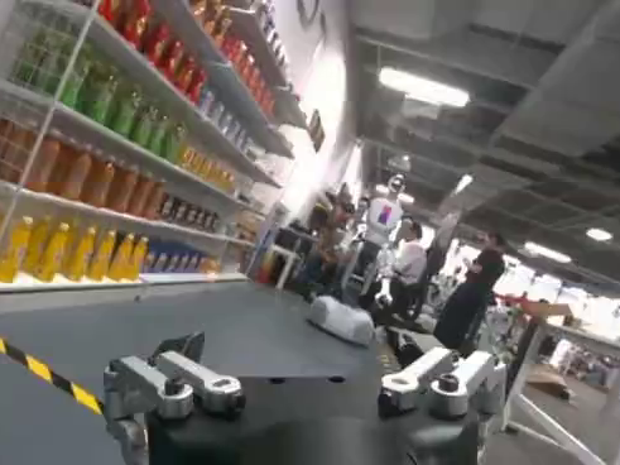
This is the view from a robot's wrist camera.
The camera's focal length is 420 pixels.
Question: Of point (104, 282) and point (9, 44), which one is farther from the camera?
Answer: point (104, 282)

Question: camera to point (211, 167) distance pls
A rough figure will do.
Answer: about 282 cm

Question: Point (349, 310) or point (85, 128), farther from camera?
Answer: point (349, 310)

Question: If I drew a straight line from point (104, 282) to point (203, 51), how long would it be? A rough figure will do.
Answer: about 122 cm

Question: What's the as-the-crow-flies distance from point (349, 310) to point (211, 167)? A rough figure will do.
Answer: about 197 cm

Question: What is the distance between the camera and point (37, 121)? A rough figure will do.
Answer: about 127 cm

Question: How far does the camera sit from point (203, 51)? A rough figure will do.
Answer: about 204 cm

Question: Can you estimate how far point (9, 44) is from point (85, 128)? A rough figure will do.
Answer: about 33 cm

